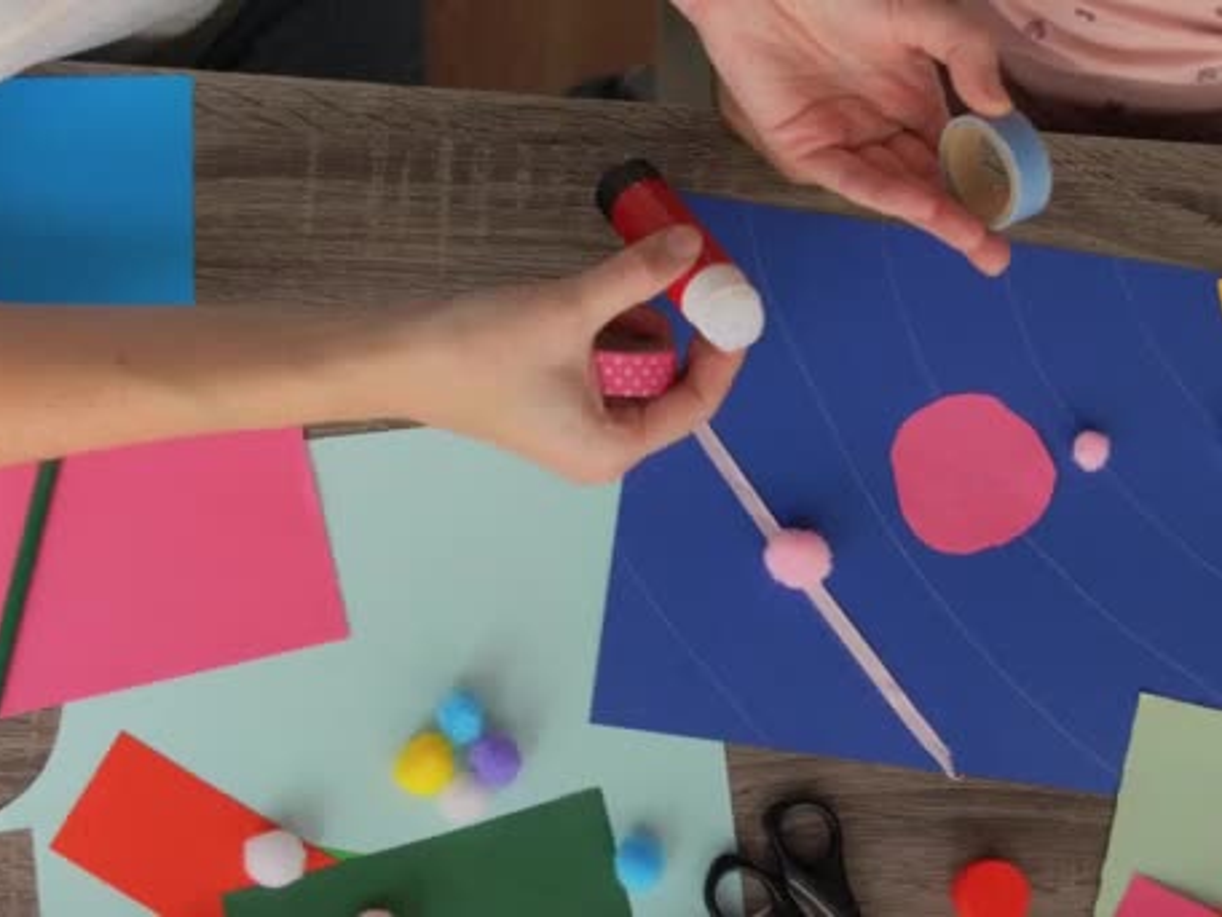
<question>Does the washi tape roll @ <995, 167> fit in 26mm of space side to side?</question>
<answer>no</answer>
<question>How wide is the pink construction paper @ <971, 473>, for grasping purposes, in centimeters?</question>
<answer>~8.1cm</answer>
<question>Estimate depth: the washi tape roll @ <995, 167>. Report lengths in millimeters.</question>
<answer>~985mm</answer>
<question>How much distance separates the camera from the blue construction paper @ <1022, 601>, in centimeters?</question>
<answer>~102.7cm</answer>
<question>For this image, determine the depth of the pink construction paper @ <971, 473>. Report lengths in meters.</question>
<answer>~1.036m</answer>
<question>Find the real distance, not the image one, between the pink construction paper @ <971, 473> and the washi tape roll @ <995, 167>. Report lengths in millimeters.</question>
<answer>~150mm</answer>
